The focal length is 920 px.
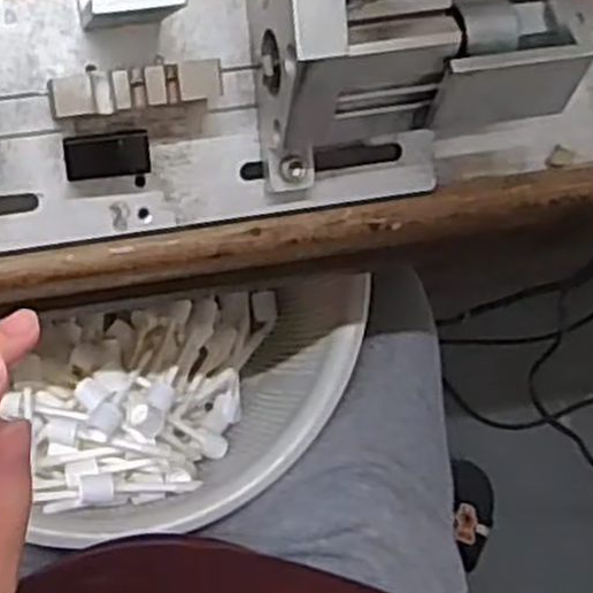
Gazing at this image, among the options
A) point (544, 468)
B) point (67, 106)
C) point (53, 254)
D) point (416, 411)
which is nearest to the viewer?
point (67, 106)

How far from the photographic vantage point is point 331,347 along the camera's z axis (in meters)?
0.635

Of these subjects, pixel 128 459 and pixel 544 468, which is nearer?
pixel 128 459

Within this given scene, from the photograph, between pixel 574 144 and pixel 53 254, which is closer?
pixel 53 254

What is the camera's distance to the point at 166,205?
1.381ft

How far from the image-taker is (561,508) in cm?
114.6

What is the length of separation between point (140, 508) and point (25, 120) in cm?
30.3

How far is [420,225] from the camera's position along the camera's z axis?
1.542ft

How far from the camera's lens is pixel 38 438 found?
0.598m

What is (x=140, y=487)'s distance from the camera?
23.90 inches

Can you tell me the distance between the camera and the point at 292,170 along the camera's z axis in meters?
0.420

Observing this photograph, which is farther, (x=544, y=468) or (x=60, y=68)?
(x=544, y=468)

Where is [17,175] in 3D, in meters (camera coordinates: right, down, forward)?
(-0.123, -0.054, 0.400)

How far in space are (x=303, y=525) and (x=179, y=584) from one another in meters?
0.178

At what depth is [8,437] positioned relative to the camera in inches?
10.59

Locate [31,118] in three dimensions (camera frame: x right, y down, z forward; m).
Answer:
(-0.116, -0.078, 0.396)

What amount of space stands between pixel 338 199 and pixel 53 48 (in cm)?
14.8

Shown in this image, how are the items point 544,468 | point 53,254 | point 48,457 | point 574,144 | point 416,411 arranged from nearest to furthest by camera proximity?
1. point 53,254
2. point 574,144
3. point 48,457
4. point 416,411
5. point 544,468

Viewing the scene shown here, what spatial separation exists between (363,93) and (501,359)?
0.854 metres

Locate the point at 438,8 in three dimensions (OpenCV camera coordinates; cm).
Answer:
(5.4, -11.2, 37.9)

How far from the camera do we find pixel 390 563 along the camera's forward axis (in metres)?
0.569

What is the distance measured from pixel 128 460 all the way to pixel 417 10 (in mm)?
351

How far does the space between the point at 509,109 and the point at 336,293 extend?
250 mm
